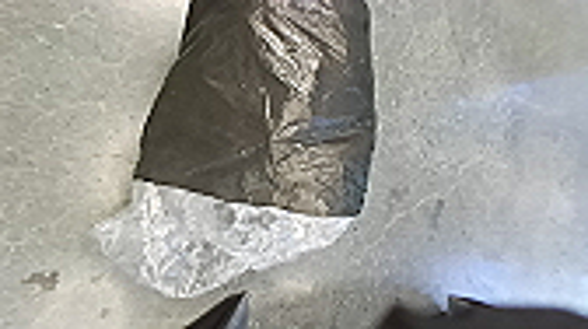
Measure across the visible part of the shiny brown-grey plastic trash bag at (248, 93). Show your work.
Real span ≈ 26.0 cm
Opposite edges: (165, 81), (372, 113)
Span in the image = √((372 - 165)² + (113 - 81)²) = 209 px
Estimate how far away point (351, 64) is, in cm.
38.7
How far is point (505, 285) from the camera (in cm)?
85.9
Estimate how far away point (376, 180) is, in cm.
67.7
